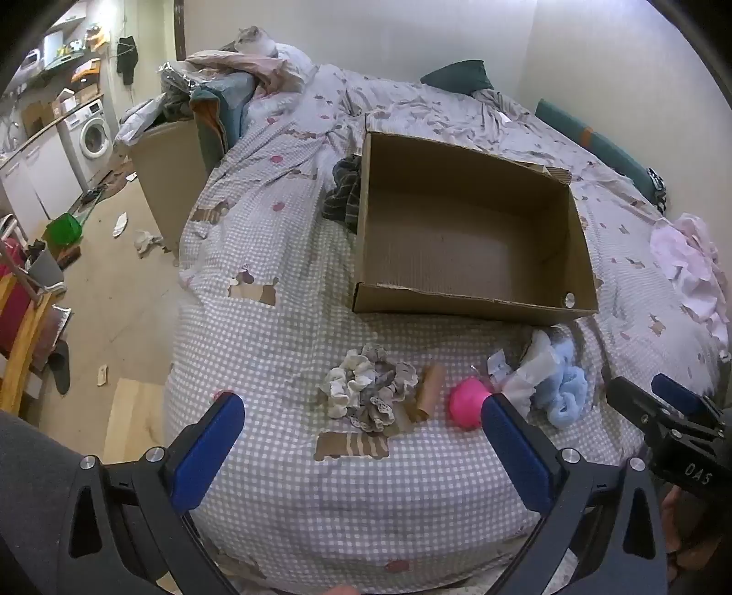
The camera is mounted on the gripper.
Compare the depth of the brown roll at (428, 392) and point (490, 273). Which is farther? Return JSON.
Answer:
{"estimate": "point (490, 273)"}
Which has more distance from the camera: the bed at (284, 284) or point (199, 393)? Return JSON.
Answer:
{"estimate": "bed at (284, 284)"}
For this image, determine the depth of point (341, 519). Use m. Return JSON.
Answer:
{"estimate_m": 0.183}
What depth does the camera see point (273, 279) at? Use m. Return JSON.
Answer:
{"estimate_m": 0.317}
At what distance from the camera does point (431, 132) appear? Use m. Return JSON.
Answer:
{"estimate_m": 0.728}
